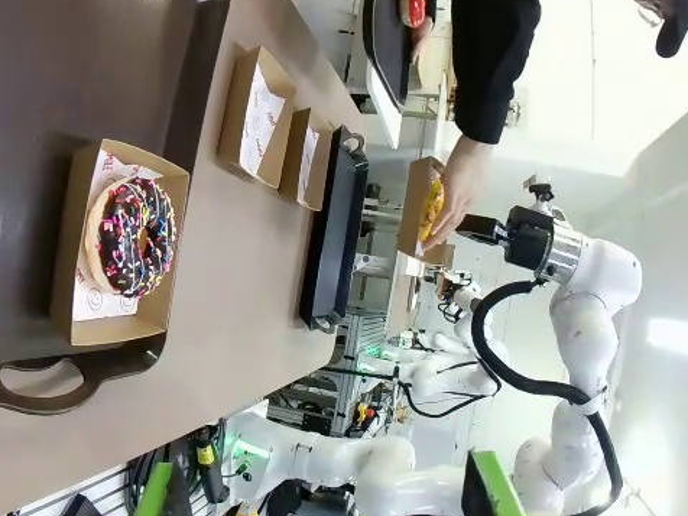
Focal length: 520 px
In terms of distance to the camera, between the point at (175,246) and the point at (597,31) the larger belongs to the point at (597,31).
The depth offset of the point at (346,230) relative to the point at (2,46) is 0.912 meters.
In this image, the depth of the point at (72,90) is roughly 0.329 meters.
